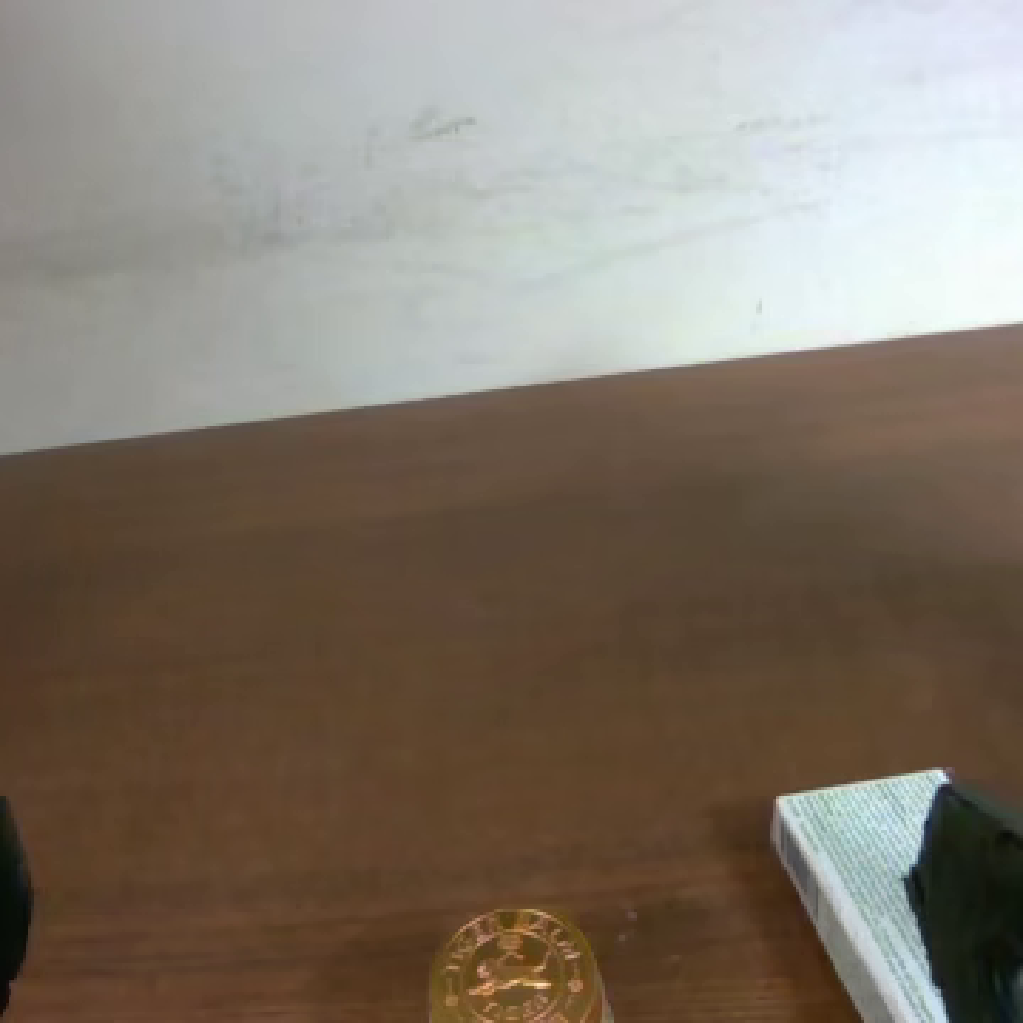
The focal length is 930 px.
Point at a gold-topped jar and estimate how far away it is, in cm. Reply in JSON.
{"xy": [518, 964], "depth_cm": 20.6}
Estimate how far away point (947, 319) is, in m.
0.589
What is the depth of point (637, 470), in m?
0.501
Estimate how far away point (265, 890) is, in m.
0.299
